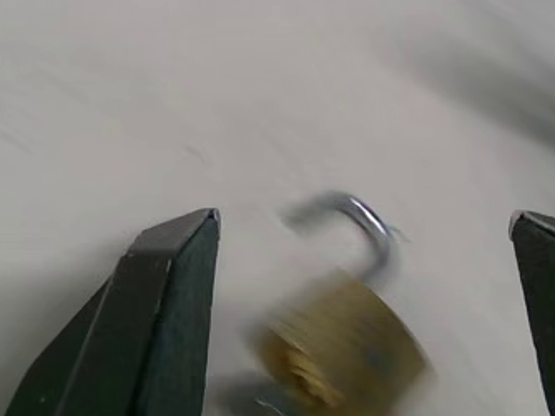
| the small gold-coloured brass padlock at (341, 358) distance from lens (millimetres) | 106 |
| closer to viewer the spot at pixel (77, 72) vs the spot at pixel (319, 147) | spot at pixel (77, 72) |
| estimated depth of the spot at pixel (62, 340) (millimetres) | 72 |
| farther target (the spot at pixel (57, 391), the spot at pixel (190, 217)) | spot at pixel (190, 217) |
| measured depth of the spot at pixel (138, 247) (millimetres) | 83 |
| viewer distance to the spot at pixel (87, 45) (millimetres) | 125 |
| est. distance the spot at pixel (77, 72) to the small gold-coloured brass padlock at (341, 358) (millimetres) | 69 |
